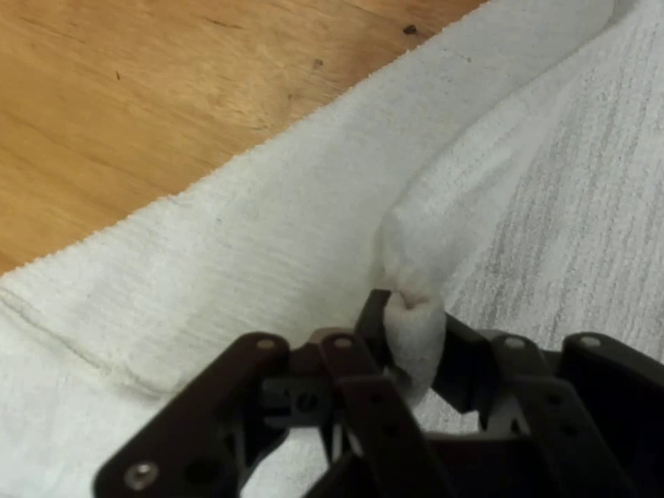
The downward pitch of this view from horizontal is 87°.
